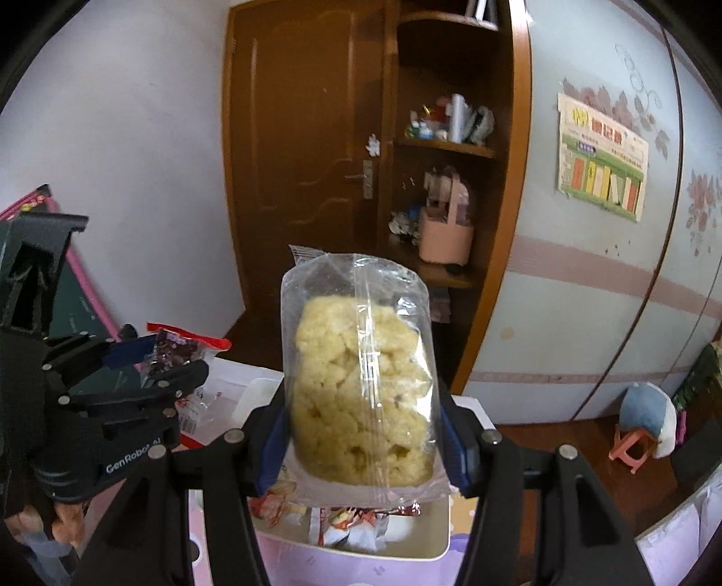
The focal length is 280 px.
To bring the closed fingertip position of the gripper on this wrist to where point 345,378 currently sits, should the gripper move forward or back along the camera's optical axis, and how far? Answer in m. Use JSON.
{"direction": "back", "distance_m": 0.036}

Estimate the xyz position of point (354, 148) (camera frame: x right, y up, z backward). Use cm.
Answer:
(-3.7, 77.9, -115.6)

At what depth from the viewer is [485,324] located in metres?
0.83

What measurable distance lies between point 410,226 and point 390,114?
551mm

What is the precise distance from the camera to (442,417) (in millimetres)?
90

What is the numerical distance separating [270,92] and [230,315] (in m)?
1.33

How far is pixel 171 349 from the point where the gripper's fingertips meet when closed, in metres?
0.14

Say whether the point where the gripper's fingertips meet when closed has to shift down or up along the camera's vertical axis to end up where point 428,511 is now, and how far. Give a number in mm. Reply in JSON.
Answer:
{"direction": "down", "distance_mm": 249}

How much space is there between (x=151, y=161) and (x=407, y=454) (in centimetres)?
126.0

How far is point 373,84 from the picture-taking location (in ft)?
3.15

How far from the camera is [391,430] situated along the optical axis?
0.281 ft

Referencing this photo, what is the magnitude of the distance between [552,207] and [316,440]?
2.723 ft

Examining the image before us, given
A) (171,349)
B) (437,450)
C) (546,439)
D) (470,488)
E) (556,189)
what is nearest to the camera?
(470,488)

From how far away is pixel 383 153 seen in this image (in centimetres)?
113.9

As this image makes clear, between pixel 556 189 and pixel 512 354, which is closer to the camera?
pixel 556 189

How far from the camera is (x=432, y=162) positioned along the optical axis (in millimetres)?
1123

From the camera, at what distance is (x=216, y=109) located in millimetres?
1009

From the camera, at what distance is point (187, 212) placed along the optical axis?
1.06 metres

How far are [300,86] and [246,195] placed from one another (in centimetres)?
67.3

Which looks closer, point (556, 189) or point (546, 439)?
point (556, 189)

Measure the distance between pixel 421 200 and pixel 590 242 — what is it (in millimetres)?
815

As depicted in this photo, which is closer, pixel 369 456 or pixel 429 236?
pixel 369 456

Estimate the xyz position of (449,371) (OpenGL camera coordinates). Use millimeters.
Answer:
(347, -240, -1038)

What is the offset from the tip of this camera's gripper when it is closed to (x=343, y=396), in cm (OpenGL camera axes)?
(-0.7, 0.7, 3.9)

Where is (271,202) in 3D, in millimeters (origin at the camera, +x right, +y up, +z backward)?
(-490, 588, -1361)

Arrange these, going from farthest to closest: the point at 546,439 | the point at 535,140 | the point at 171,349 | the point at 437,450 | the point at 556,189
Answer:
the point at 546,439 → the point at 556,189 → the point at 535,140 → the point at 171,349 → the point at 437,450

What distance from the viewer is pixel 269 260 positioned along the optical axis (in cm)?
156.1
